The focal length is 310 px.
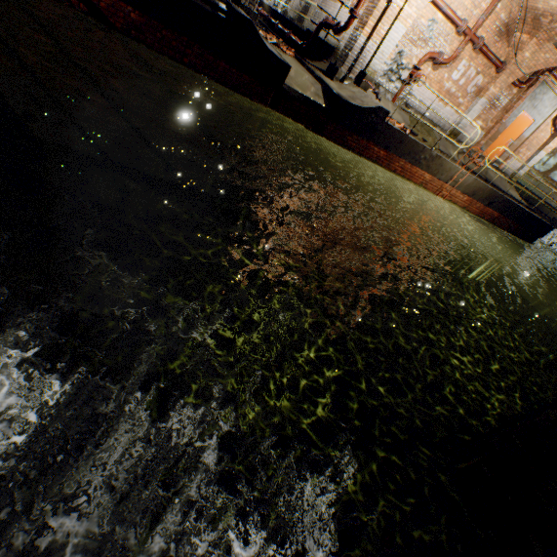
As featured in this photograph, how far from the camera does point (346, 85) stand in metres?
10.1

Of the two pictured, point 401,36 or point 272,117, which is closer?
point 272,117

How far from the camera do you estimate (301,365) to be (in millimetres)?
8343

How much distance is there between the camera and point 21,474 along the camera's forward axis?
4.31m

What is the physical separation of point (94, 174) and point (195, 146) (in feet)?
8.97

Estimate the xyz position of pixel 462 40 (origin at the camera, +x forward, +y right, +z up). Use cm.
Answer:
(1012, 616, 796)

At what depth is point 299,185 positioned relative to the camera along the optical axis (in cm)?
1034

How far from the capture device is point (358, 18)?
8.89 m

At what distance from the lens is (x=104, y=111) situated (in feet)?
24.6

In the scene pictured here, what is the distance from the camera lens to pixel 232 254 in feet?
31.4

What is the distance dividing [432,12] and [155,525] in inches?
563

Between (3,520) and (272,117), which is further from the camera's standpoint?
(272,117)

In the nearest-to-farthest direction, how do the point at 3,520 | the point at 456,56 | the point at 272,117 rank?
the point at 3,520 < the point at 272,117 < the point at 456,56

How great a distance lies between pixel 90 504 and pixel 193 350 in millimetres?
3055

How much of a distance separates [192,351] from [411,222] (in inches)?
398

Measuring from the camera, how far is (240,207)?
10202mm

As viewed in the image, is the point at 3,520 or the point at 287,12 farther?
the point at 287,12

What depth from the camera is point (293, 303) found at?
9794mm

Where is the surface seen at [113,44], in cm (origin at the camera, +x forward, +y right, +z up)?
(660, -356, 506)

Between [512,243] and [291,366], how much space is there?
1457 cm

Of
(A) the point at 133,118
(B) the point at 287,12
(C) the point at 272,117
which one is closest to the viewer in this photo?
(A) the point at 133,118

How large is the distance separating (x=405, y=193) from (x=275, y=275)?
19.8 ft

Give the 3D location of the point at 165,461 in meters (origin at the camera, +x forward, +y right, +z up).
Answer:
(5.22, -1.85, -2.99)
